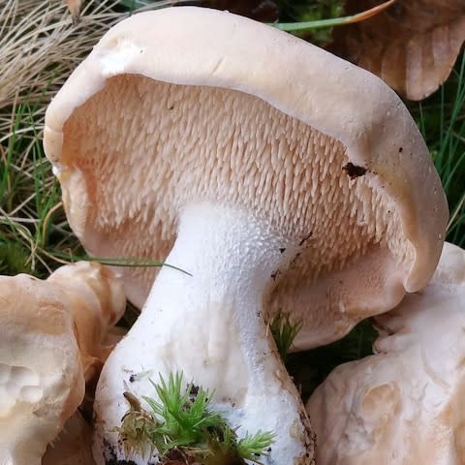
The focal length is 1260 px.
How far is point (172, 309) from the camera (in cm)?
28.8
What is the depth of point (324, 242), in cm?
31.2
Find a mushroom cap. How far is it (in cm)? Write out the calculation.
Position in the image: (250, 158)
Endpoints: (64, 85), (442, 239)
Apparent size = sqrt((442 - 64)^2 + (239 - 85)^2) = 408 px
True size: about 9.3 cm
Distance from the camera = focal length * true size / apparent size = 1260 * 9.3 / 408 = 28.7 cm
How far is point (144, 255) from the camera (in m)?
0.335
